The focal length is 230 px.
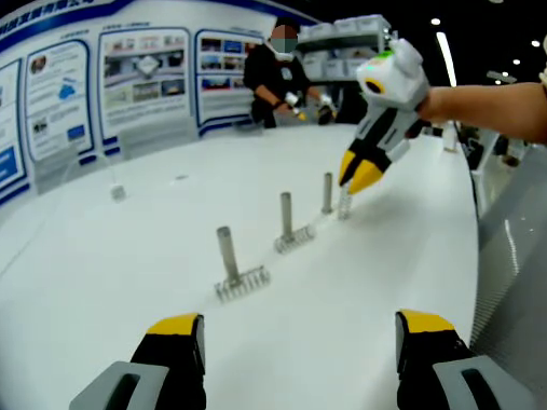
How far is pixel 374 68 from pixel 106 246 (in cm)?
42.1

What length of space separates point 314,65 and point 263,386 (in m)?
3.04

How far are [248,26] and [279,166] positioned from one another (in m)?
2.50

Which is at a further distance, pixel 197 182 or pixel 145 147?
pixel 145 147

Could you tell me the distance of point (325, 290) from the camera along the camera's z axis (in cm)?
19.3

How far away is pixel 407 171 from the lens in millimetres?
521

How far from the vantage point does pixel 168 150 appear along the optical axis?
3.165ft

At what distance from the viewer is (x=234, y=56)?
210.7 centimetres

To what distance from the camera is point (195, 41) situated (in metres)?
1.77

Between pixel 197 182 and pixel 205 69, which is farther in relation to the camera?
pixel 205 69

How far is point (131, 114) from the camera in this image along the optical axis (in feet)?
5.35

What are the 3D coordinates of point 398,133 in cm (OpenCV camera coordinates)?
(14.6, -8.6, 23.2)

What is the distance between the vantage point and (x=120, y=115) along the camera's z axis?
1564 millimetres

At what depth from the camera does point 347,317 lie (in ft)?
0.53

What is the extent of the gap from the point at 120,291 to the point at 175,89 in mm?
2170

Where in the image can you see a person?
[272,83]

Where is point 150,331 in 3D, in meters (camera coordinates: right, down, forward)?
(-0.058, 0.057, 0.082)

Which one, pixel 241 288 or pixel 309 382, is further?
pixel 241 288
